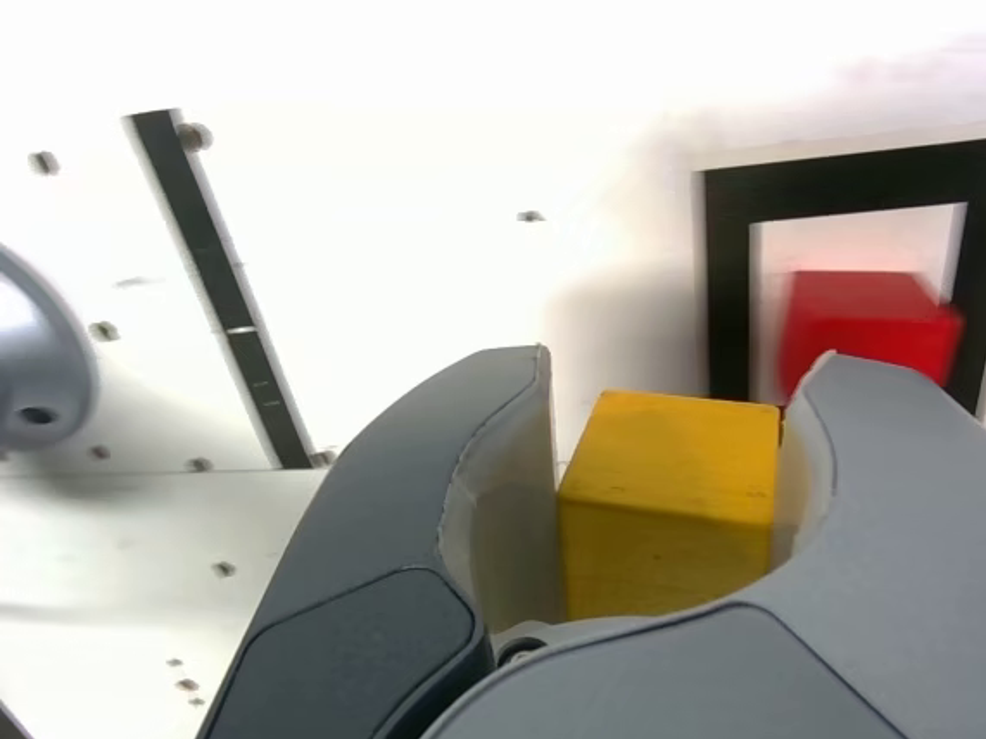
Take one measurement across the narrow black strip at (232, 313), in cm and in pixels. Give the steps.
Real span ≈ 14.8 cm
Edges: (152, 112), (294, 467)
Span in pixels = √((294 - 152)² + (467 - 112)²) = 382 px
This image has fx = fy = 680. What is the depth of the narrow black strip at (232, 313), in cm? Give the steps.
Depth = focal length × real span / span in pixels = 680 × 14.8 / 382 = 26.3 cm
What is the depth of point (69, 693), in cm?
43.2
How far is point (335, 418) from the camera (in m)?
0.28
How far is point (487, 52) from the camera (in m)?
0.20
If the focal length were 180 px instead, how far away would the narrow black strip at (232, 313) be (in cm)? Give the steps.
Depth = focal length × real span / span in pixels = 180 × 14.8 / 382 = 7.0 cm
